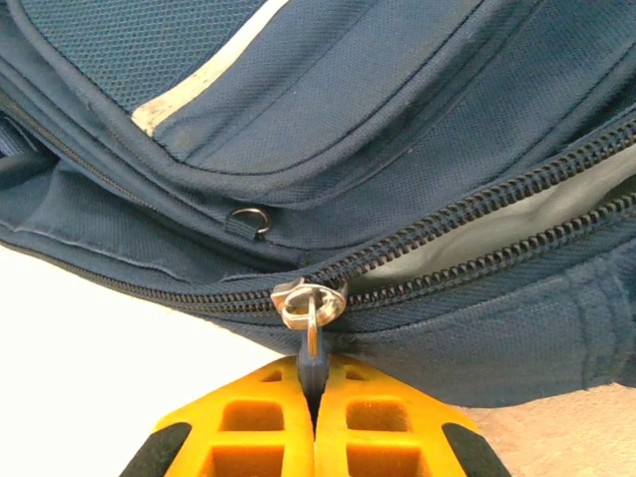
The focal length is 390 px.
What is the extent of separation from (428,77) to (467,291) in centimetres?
5.3

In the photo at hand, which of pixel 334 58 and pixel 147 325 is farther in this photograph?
pixel 147 325

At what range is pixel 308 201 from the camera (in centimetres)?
10.6

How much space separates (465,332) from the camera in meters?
0.095

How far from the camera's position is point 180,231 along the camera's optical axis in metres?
0.128

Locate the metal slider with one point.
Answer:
(310, 301)

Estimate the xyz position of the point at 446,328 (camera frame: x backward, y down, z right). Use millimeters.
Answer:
(-95, 22, 31)

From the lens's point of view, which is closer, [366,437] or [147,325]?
[366,437]

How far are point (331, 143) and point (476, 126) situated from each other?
0.037 metres

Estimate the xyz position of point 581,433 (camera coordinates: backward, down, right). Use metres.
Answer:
(-0.122, 0.061, 0.082)

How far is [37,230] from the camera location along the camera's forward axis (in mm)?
135

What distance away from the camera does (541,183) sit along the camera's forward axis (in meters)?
0.088

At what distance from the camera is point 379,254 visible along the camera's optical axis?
94 mm

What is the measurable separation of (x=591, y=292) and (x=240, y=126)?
3.84 inches

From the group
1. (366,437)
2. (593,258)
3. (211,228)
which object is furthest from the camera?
(211,228)

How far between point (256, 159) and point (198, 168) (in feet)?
0.059

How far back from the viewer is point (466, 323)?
0.310 ft

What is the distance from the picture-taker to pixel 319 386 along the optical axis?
76 millimetres
